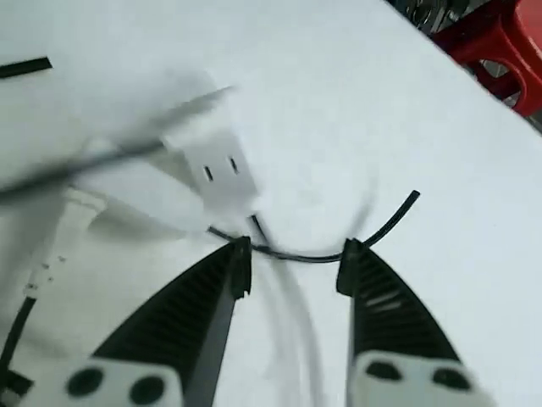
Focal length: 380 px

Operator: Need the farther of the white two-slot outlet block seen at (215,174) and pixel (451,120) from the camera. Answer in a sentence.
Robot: That would be pixel (451,120).
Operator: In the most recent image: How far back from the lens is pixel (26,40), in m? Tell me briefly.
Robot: Around 0.169 m.
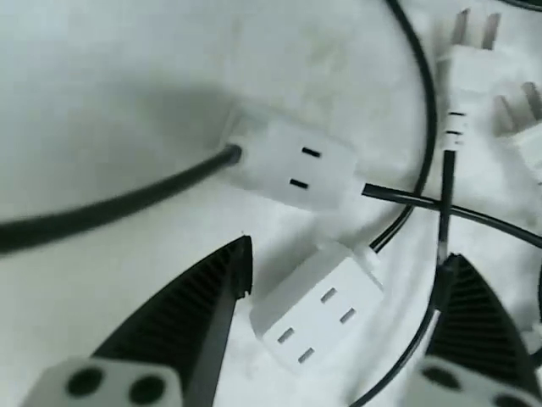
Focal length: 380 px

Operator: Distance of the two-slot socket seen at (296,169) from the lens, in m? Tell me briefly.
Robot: Around 0.146 m.
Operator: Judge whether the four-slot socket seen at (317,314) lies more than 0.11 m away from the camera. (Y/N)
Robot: Y.
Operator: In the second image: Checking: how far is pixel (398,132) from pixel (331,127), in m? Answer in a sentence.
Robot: My estimate is 0.028 m.
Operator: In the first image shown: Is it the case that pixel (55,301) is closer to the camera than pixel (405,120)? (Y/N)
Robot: Y.
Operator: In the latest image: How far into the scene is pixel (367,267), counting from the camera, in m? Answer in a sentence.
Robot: It's 0.152 m away.
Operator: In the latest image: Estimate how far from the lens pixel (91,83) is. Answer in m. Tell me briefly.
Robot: Approximately 0.137 m.
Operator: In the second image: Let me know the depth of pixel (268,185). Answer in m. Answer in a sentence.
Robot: It's roughly 0.146 m from the lens.
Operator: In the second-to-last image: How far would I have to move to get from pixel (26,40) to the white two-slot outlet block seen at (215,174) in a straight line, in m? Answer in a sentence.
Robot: The distance is about 0.102 m.
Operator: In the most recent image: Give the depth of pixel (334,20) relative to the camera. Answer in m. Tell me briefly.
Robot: Roughly 0.145 m from the viewpoint.
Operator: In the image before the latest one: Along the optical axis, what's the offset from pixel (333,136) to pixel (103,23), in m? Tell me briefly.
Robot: About -0.037 m.
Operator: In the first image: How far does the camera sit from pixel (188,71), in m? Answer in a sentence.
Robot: The camera is 0.195 m from pixel (188,71).
